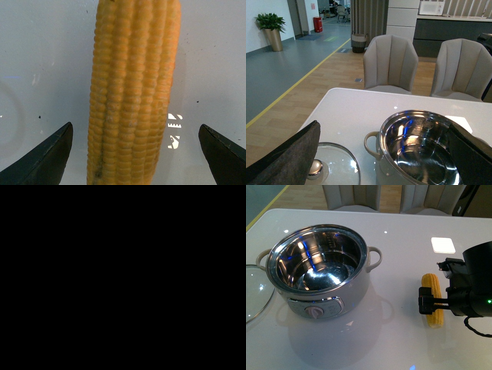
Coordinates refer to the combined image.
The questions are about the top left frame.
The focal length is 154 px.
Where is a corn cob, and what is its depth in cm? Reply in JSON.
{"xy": [131, 77], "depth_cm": 7.3}
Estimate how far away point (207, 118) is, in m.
0.120
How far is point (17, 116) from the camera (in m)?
0.145
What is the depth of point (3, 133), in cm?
14.9
